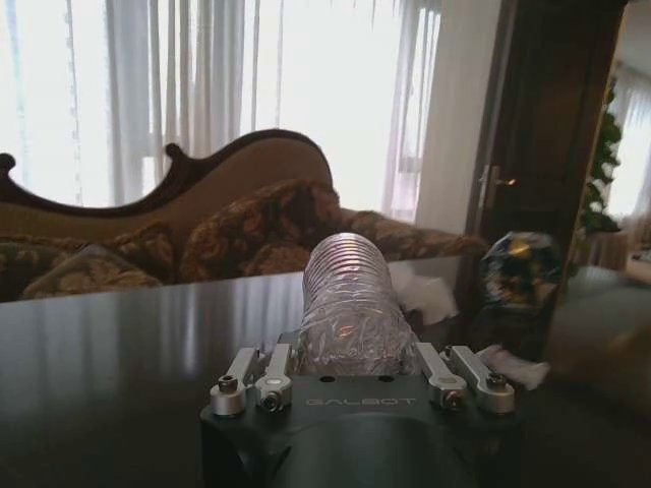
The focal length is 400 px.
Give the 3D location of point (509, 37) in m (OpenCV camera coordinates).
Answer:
(0.939, -1.078, 2.027)

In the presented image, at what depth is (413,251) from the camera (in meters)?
1.450

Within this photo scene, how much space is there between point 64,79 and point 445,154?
2.025m

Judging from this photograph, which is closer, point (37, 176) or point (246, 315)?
point (246, 315)

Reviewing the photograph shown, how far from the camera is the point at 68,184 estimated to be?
1920mm

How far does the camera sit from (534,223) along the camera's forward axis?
2.356 metres

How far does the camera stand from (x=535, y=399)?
31.2 cm

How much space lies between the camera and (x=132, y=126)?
2030mm

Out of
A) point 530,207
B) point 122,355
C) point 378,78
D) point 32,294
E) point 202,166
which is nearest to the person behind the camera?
point 122,355

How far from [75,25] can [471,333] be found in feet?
7.146

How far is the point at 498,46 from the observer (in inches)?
81.92

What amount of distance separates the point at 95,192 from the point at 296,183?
3.521 feet

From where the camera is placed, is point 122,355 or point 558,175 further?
point 558,175

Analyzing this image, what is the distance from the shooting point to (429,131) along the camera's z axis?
2.530m

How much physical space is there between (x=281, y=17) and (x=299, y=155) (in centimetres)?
104.7

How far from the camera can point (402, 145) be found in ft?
10.251

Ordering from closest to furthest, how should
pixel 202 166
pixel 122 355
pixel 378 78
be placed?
pixel 122 355, pixel 202 166, pixel 378 78

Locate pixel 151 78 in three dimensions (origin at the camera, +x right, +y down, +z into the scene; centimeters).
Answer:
(-88.5, -86.3, 202.8)

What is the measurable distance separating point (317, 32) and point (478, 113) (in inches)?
44.16

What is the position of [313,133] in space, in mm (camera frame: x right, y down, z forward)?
(-75, -753, 2633)

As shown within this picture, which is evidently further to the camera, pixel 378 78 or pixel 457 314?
pixel 378 78

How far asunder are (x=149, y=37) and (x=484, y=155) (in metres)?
1.841

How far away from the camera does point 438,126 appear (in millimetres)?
2460
